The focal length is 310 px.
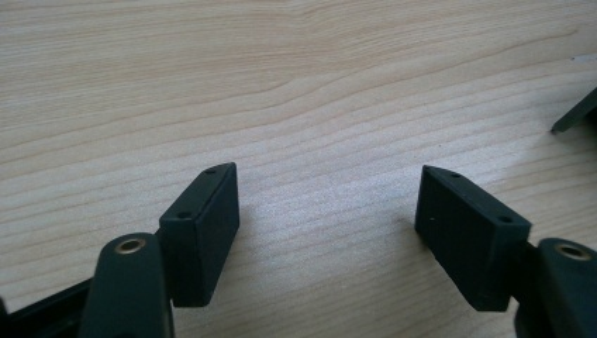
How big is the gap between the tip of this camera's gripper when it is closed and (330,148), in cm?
2.0

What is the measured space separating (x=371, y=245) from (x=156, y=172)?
8.6 centimetres

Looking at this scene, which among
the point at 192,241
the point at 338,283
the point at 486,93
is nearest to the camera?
the point at 192,241

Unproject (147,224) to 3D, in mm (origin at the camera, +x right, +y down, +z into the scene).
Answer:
(-54, 20, 109)

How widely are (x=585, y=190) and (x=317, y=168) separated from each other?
0.10m

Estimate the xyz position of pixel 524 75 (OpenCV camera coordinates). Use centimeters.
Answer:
(11.0, -4.6, 14.8)

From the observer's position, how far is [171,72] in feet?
0.48

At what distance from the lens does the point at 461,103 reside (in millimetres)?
138

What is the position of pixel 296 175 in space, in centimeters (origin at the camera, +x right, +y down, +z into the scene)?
(-0.1, 0.2, 11.9)

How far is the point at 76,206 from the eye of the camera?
11.2 centimetres

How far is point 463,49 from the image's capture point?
0.16 meters

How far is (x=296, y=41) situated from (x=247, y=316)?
5.04 inches

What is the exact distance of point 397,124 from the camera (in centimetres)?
13.2

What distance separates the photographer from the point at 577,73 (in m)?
0.15

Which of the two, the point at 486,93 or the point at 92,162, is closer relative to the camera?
the point at 92,162

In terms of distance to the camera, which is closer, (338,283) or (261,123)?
(338,283)

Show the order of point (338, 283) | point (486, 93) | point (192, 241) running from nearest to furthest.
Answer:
point (192, 241)
point (338, 283)
point (486, 93)

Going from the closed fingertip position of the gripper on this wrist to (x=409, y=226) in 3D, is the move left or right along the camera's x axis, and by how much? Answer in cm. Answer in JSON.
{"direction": "right", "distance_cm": 3.0}

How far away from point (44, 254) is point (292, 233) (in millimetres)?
85

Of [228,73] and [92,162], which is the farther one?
[228,73]

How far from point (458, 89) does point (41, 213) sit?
18.0 centimetres

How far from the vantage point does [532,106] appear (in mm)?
138

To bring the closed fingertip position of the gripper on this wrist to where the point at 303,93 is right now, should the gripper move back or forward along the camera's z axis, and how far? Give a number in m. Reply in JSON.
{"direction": "forward", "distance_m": 0.026}

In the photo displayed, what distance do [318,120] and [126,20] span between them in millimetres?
122

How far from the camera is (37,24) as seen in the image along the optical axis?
161 mm

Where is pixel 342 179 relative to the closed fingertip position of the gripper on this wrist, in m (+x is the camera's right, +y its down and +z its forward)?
(0.008, -0.003, 0.005)

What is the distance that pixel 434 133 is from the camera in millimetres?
130
